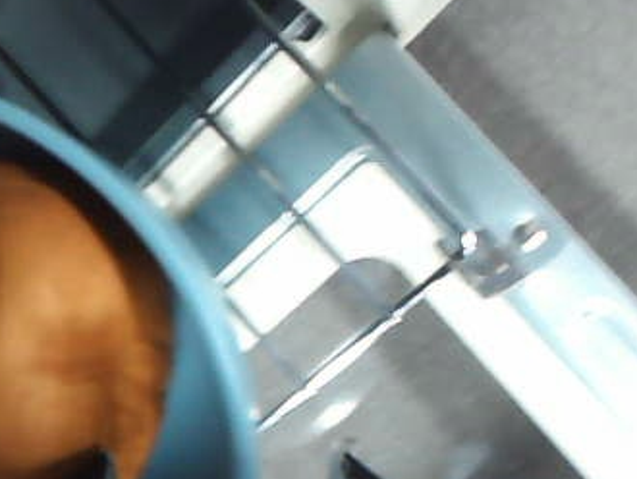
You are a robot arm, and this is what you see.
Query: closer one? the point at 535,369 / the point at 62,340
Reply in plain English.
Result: The point at 62,340 sits closer.
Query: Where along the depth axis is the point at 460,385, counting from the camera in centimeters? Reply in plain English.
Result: Roughly 25.1 centimetres.
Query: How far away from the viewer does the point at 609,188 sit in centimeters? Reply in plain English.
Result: That's 24.1 centimetres.
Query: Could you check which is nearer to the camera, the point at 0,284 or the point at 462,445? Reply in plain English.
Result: Should be the point at 0,284.
